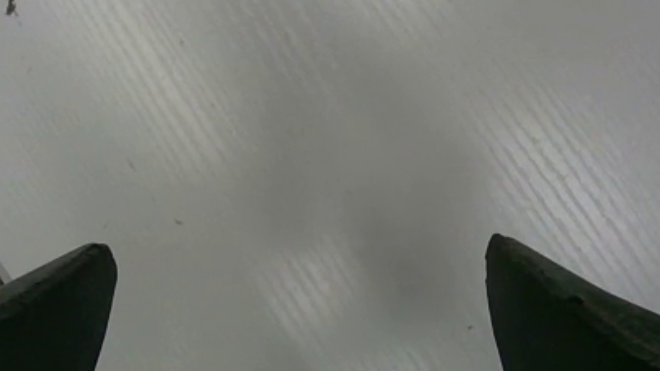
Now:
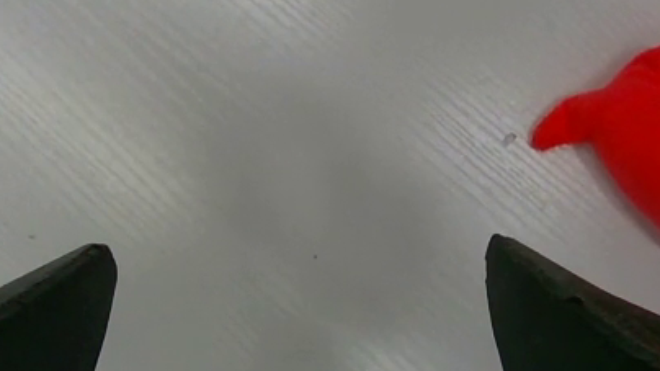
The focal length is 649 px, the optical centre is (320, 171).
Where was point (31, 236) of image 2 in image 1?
[173, 218]
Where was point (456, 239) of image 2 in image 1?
hidden
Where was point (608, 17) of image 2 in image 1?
out of view
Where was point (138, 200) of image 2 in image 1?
[291, 216]
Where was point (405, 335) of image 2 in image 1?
out of view
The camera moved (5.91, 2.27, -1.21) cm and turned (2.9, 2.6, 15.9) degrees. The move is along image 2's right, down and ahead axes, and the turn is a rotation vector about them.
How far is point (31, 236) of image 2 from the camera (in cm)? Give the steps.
Match in image 1: (173, 218)
Lens distortion: small
With the camera's turn undone = (173, 218) rotated by (-2.9, -2.6, -15.9) degrees = (164, 295)
Parallax in x = 164 - 31 = 133 px
Pixels from centre = 164 - 320 = -156 px
Depth = (focal length × move right - pixels from centre × move ahead) / parallax = (649 × 5.91 - (-156) × (-1.21)) / 133 = (3835.59 - 188.76) / 133 = 3646.83 / 133 = 27.4 cm
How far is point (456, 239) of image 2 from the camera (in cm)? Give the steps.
Match in image 1: hidden, so can't triangulate
Depth ≈ 25.5 cm
